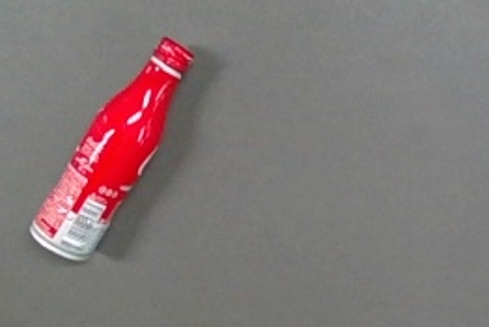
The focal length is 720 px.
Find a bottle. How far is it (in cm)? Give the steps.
Position in the image: (120, 142)
Opposite edges: (55, 251), (178, 46)
Size in pixels = sqrt((178 - 55)**2 + (251 - 46)**2) = 239 px
Real size ~ 18.6 cm
Distance = focal length * real size / size in pixels = 720 * 18.6 / 239 = 56.0 cm
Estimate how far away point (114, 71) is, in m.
0.58
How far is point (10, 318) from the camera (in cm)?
61.3
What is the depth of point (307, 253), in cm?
60.4
